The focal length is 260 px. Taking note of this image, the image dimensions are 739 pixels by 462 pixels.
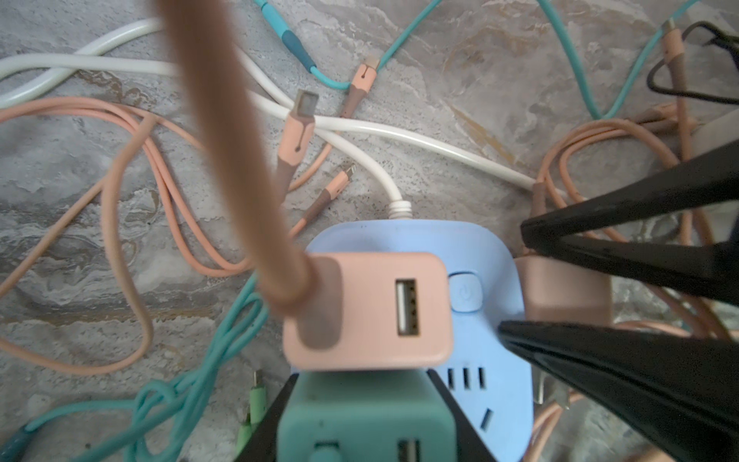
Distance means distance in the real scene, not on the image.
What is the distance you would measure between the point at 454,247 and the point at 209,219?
0.415 feet

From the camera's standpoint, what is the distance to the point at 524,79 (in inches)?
6.39

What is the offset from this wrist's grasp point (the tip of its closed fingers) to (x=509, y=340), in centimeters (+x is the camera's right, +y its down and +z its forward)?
(5.6, -1.4, 0.3)

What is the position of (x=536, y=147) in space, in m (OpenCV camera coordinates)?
(0.104, -0.050, 0.155)

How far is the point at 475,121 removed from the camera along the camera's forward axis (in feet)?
0.512

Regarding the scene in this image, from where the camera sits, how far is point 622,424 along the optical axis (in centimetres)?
13.2

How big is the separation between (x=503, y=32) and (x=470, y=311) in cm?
17.0

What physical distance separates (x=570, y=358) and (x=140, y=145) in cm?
21.4

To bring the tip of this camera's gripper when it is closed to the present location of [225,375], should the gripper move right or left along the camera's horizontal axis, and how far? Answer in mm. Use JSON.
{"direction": "left", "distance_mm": 67}

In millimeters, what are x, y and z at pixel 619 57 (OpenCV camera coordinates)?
(167, -108, 168)

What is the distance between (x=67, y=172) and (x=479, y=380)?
0.229 meters

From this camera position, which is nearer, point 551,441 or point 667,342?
point 667,342

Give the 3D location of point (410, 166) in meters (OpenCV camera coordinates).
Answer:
(0.027, -0.037, 0.149)

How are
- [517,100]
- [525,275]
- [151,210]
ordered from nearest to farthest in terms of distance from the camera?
[525,275]
[151,210]
[517,100]

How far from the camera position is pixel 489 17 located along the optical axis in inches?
6.63

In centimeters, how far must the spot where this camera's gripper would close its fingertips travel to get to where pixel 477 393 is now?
4.7

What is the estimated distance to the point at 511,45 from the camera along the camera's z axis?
6.53 inches

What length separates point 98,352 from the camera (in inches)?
5.01

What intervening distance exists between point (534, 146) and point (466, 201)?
55 millimetres

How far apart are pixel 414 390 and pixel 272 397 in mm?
95

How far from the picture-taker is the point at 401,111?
15.5 centimetres

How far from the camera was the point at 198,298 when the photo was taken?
13.3 centimetres

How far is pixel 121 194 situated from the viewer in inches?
5.51

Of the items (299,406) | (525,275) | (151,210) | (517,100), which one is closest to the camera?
(299,406)

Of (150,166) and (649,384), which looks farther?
(150,166)

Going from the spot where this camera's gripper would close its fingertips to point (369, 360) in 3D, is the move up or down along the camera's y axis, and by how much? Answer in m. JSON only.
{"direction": "up", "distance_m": 0.025}

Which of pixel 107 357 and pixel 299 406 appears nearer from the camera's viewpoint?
pixel 299 406
